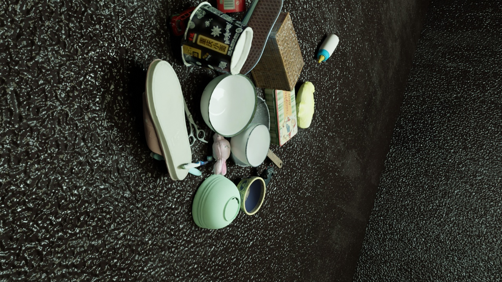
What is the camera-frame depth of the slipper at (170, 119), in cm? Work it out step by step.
Edges: (156, 59), (180, 180)
True span across the view: about 25.2 cm
Span in the image = sqrt((180 - 156)^2 + (180 - 59)^2) = 123 px
Focal length: about 360 px
Depth = focal length * true span / span in the image = 360 * 25.2 / 123 = 73.8 cm
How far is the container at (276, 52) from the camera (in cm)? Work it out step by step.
Edges: (290, 17), (256, 85)
True span across the view: about 20.9 cm
Span in the image = sqrt((290 - 256)^2 + (85 - 17)^2) = 76 px
Depth = focal length * true span / span in the image = 360 * 20.9 / 76 = 99.0 cm
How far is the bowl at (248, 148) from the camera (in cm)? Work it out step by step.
Edges: (256, 124), (256, 167)
True span across the view: about 11.2 cm
Span in the image = 167 - 124 = 43 px
Depth = focal length * true span / span in the image = 360 * 11.2 / 43 = 93.8 cm
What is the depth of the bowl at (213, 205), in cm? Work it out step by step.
Edges: (216, 174), (216, 229)
True span across the view: about 14.5 cm
Span in the image = 229 - 174 = 55 px
Depth = focal length * true span / span in the image = 360 * 14.5 / 55 = 94.9 cm
